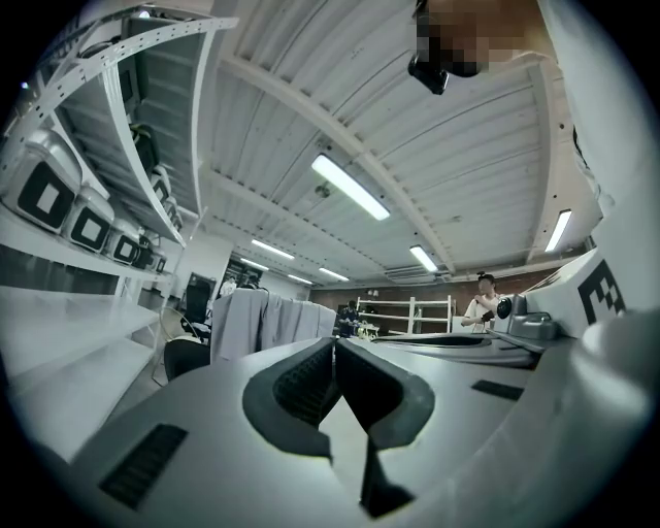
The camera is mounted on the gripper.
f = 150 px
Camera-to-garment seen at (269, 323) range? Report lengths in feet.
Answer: Approximately 0.9 ft
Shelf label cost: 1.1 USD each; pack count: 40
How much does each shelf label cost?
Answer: 1.1 USD
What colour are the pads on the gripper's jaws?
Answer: The gripper's pads are black.
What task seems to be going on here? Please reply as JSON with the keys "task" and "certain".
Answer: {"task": "unclear; a gripper is held near a light-coloured surface, with nothing plainly in its jaws", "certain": false}
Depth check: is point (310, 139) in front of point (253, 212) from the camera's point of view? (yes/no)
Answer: Yes
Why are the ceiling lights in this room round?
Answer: They're long and straight, not round.
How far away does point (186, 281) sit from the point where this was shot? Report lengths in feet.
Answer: Approximately 12.0 ft
